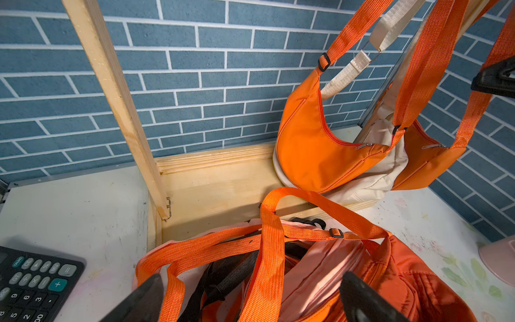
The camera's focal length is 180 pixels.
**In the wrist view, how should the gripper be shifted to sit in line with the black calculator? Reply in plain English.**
The lateral and vertical move bringing the gripper in line with the black calculator is 35.5 centimetres to the left and 19.3 centimetres down.

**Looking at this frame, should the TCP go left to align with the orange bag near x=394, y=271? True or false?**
False.

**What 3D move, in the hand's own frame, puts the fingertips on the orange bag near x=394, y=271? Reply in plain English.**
The fingertips will meet the orange bag near x=394, y=271 after a gripper-frame move of 18.8 centimetres to the right, 12.7 centimetres down and 9.4 centimetres forward.

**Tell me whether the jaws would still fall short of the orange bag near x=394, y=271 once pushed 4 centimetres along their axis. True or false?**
True.

